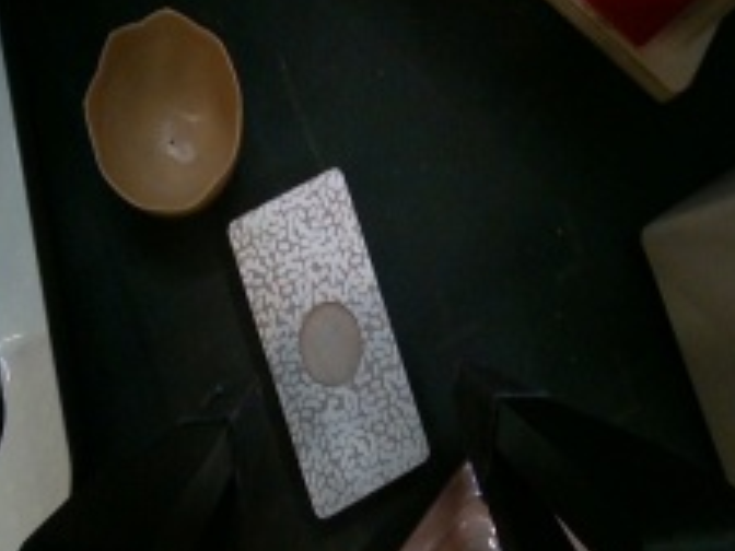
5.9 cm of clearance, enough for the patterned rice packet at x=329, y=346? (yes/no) Yes.
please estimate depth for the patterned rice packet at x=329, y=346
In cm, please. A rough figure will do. 15 cm.
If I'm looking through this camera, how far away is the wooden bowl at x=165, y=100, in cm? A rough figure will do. 16 cm.
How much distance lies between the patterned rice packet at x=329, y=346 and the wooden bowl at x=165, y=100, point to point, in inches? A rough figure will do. 3 in.
